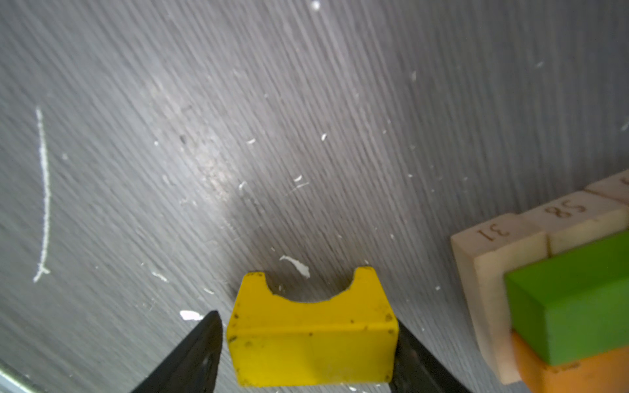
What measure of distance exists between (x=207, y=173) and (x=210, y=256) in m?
0.04

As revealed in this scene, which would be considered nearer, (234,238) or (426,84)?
(426,84)

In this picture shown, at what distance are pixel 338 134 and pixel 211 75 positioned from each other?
46 mm

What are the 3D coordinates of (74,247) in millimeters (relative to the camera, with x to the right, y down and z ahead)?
(-100, 20, 97)

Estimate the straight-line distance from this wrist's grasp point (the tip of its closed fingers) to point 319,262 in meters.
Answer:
0.03

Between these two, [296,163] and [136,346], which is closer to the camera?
[296,163]

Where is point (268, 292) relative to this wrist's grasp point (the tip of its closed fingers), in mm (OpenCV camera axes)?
(-12, -15, -7)

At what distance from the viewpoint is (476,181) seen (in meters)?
0.08

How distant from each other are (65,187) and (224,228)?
2.51 inches

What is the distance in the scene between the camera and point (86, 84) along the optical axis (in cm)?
7.4

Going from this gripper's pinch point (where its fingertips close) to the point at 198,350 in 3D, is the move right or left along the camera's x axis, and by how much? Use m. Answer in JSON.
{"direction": "left", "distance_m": 0.033}

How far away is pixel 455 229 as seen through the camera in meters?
0.09

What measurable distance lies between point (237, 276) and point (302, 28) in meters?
0.09

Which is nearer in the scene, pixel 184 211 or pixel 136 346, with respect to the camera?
pixel 184 211

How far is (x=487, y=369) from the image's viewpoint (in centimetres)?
11.7

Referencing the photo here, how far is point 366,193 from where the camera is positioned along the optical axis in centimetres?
8.6

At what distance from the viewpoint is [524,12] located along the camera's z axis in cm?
6.5

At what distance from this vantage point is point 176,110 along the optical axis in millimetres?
77

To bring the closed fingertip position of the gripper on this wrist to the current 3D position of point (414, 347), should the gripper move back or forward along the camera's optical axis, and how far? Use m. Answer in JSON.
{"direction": "back", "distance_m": 0.024}

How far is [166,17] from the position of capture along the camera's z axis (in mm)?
67

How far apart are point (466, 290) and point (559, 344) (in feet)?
0.09

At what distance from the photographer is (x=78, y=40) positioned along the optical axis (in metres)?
0.07

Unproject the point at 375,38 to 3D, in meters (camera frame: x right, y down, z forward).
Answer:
(0.023, -0.047, 0.068)

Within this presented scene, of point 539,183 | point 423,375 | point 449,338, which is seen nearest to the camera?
point 423,375

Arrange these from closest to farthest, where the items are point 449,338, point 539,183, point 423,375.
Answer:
point 423,375, point 539,183, point 449,338

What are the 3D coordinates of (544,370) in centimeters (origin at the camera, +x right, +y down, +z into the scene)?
(8.5, 5.6, 7.7)

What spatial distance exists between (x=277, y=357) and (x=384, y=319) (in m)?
0.04
